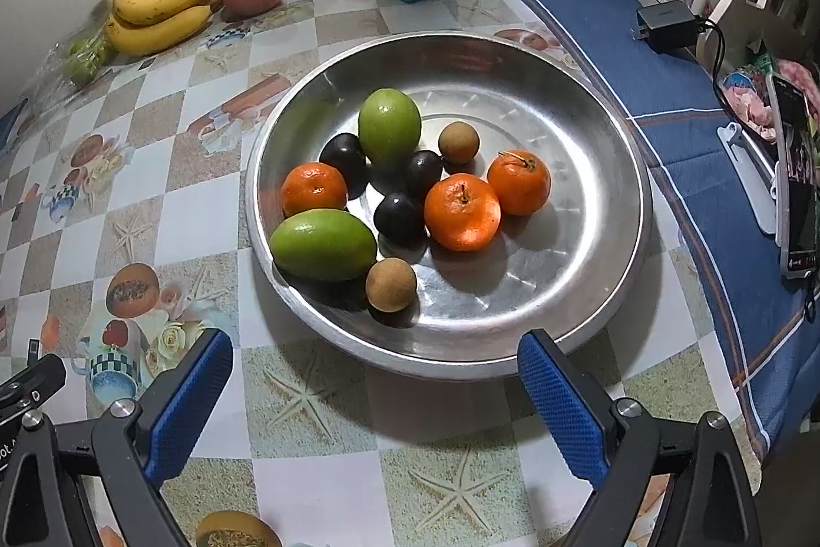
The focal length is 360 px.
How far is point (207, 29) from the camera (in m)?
0.358
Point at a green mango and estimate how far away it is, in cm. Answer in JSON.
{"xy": [320, 244], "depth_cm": 16.3}
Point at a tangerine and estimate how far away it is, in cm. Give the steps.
Location: (460, 207)
Edge pixels: (446, 178), (479, 249)
Apparent size = √((479 - 446)² + (249 - 178)²) = 78 px
True size ≈ 3.9 cm
Depth = focal length × true size / apparent size = 360 × 3.9 / 78 = 18.0 cm
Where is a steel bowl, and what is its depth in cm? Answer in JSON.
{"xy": [558, 269], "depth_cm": 18.2}
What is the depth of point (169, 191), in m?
0.244
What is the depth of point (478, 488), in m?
0.136
